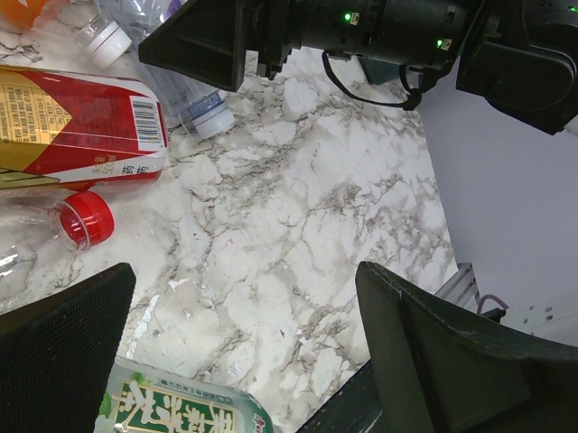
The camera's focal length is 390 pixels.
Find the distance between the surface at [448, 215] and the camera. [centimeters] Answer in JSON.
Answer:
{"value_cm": 82.3}
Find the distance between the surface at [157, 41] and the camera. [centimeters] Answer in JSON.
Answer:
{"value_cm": 26.1}
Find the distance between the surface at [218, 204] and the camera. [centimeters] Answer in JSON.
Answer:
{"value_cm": 34.7}
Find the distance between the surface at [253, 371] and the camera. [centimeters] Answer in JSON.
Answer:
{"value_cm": 34.5}
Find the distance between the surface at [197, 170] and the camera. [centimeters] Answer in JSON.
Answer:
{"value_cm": 33.5}
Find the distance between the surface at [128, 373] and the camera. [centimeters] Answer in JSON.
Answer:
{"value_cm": 20.6}
